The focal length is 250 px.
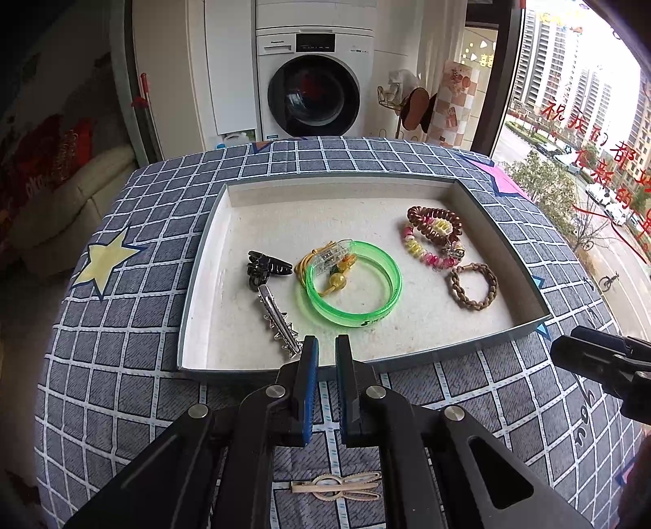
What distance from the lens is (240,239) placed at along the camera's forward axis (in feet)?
0.786

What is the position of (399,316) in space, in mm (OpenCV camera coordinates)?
(56, 30, 189)

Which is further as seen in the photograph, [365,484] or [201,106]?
[201,106]

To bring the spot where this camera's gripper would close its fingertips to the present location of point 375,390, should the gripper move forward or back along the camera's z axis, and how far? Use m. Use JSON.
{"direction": "back", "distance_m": 0.052}

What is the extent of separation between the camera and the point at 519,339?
0.178 metres

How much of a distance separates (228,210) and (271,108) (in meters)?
1.183

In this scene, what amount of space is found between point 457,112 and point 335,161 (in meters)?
0.858

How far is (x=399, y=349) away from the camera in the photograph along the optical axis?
0.567ft

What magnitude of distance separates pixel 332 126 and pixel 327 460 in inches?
51.20

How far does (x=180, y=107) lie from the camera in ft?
2.409

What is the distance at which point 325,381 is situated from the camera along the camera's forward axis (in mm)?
159

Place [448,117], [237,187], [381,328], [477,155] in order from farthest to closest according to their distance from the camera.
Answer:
[448,117] > [477,155] > [237,187] > [381,328]

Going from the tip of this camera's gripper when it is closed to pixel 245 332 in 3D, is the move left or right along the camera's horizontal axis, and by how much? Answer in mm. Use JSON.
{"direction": "left", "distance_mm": 61}

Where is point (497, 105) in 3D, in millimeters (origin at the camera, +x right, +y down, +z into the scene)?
(783, -799, 753)

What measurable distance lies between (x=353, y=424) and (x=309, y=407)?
0.016 meters

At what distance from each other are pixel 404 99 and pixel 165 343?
4.490 feet

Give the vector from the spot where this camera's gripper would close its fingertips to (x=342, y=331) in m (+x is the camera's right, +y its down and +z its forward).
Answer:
(0.011, 0.004, 0.050)

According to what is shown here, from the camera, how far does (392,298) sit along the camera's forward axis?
186 mm

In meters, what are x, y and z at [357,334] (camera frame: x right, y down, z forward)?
(0.021, 0.041, 0.180)

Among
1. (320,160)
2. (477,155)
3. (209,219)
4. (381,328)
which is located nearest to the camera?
(381,328)

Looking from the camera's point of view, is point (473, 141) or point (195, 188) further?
point (473, 141)

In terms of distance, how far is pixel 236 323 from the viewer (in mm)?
183

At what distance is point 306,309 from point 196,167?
340 millimetres

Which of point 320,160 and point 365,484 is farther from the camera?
point 320,160

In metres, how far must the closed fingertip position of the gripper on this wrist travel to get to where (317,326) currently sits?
0.053

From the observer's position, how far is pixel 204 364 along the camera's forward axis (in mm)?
158

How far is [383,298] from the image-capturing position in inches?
7.83
